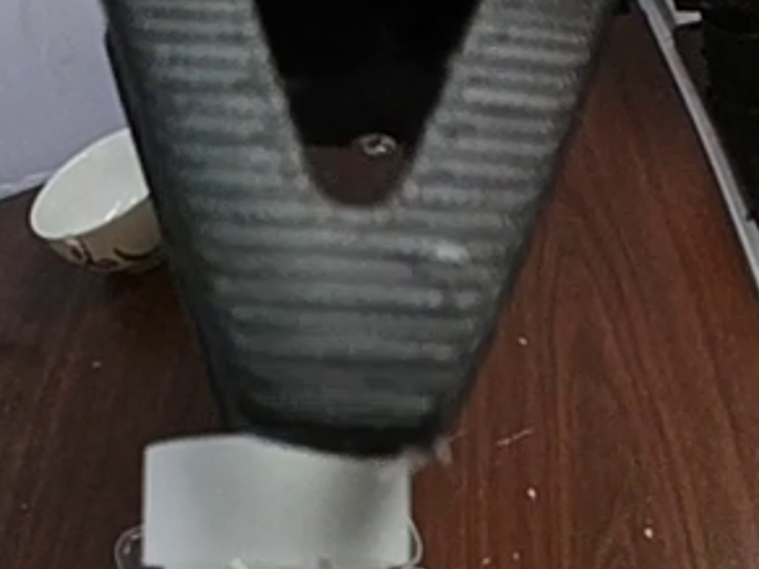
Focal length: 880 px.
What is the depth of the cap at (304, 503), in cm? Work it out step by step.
Physical size ≈ 2.6 cm
Edge pixels: (144, 501), (407, 505)
Apparent size = √((407 − 144)² + (505 − 501)²) = 263 px
Depth = focal length × physical size ÷ apparent size = 880 × 2.6 ÷ 263 = 8.7 cm
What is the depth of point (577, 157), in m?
0.494
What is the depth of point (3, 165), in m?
0.853
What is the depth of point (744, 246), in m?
0.398
